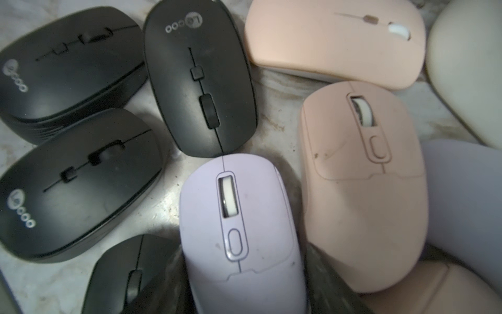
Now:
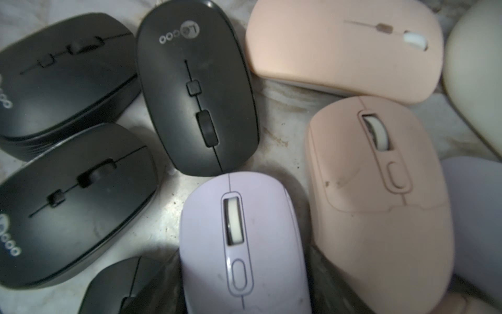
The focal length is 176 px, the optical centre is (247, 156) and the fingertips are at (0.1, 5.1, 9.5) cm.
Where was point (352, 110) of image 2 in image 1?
[342, 93]
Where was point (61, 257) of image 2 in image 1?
[73, 230]
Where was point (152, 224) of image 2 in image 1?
[156, 205]
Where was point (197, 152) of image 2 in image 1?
[199, 133]
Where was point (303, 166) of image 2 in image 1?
[298, 149]
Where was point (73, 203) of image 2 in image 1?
[84, 180]
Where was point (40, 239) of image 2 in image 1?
[54, 212]
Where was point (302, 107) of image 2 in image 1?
[297, 95]
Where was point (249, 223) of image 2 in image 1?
[243, 197]
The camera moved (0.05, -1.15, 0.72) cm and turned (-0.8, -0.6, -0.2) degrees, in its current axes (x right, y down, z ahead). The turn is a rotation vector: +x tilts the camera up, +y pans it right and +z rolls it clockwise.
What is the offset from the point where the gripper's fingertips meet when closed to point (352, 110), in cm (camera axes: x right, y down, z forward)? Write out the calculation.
Same point in image 1: (342, 93)
Lens distortion: small, but non-square pixels can throw off triangulation
Estimated depth ≈ 8.6 cm
Right of the camera ≈ 5.2 cm
Down from the camera ≈ -2.1 cm
Offset = (right, down, depth) - fingertips = (5.2, -2.1, 8.6) - (0.1, 5.1, 9.5) = (5.1, -7.2, -0.9) cm
Between the fingers? no
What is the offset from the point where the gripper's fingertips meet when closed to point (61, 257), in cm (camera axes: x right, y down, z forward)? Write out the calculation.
Same point in image 1: (73, 230)
Lens distortion: small
With the camera's turn undone = (73, 230) rotated by (0.8, 0.6, 0.2) degrees = (77, 226)
Shift in y = 226 - 257 = -31 px
Pixels from centre = 226 - 156 = 70 px
Depth = (focal length × move down - pixels from centre × move ahead) / shift = (176 × (-1.15) - 70 × 0.72) / (-31) = (-202.4 - 50.4) / (-31) = -252.8 / (-31) = 8.2 cm
Right of the camera ≈ -8.7 cm
Down from the camera ≈ 4.4 cm
Offset = (right, down, depth) - fingertips = (-8.7, 4.4, 8.2) - (0.1, 5.1, 9.5) = (-8.8, -0.7, -1.3) cm
Between the fingers? no
